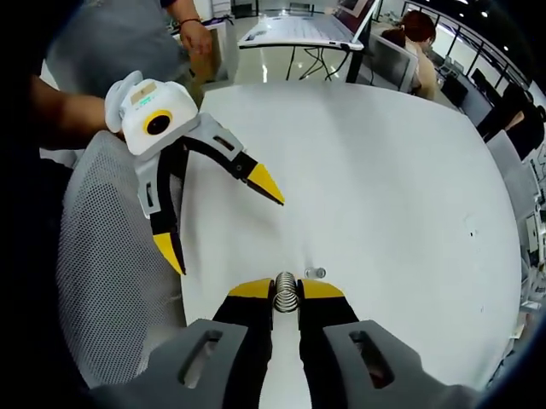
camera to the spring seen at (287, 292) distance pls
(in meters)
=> Approximately 0.10 m
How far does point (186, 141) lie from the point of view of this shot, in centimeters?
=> Approximately 17 cm
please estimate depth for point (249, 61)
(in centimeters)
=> Approximately 195 cm
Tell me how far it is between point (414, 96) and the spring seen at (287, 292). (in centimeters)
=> Approximately 73 cm
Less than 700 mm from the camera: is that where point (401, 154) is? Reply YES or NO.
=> YES
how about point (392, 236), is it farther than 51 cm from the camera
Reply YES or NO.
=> NO
